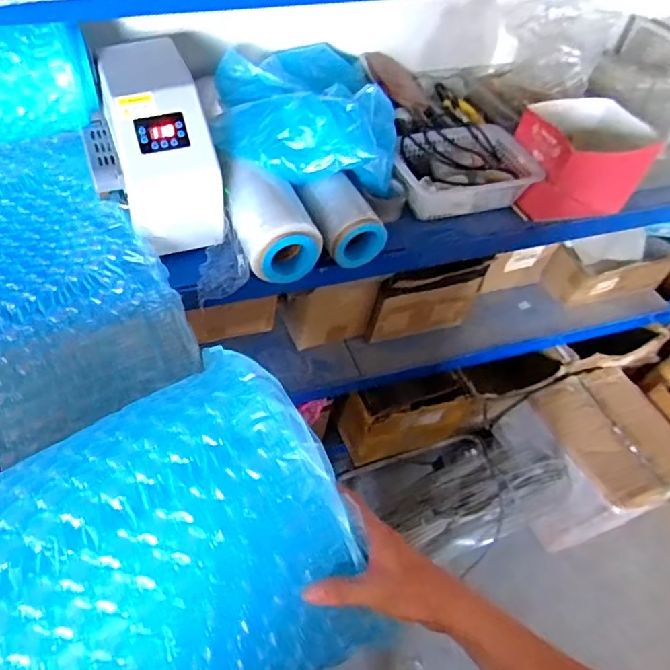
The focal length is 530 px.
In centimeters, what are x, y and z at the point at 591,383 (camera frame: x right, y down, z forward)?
(67.7, 13.5, 156.8)

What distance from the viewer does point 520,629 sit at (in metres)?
0.473

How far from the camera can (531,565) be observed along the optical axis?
5.650 feet

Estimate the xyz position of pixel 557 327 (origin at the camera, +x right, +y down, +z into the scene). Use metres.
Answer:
(0.604, -0.018, 1.606)

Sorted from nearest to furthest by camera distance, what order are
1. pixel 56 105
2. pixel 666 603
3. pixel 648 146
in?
pixel 56 105, pixel 648 146, pixel 666 603

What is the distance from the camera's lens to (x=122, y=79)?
0.825 meters

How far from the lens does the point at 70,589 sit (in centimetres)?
40.8

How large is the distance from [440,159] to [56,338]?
83.5 cm

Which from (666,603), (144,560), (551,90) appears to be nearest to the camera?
(144,560)

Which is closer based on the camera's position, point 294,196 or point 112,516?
point 112,516

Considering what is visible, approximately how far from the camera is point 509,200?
108.3cm

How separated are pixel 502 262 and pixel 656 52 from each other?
0.585m

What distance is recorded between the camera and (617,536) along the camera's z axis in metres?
1.760

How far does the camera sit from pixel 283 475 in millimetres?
492

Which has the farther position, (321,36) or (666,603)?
(666,603)

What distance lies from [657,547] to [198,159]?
69.52 inches

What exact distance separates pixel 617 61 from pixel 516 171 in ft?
2.114

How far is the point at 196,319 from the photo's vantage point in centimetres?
123.9

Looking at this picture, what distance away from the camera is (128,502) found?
460 mm

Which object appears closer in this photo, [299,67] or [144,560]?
[144,560]

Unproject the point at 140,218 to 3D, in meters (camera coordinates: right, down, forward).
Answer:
(-0.322, -0.189, 0.819)

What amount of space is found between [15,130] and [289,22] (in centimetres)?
86.8

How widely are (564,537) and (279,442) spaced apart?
1322mm
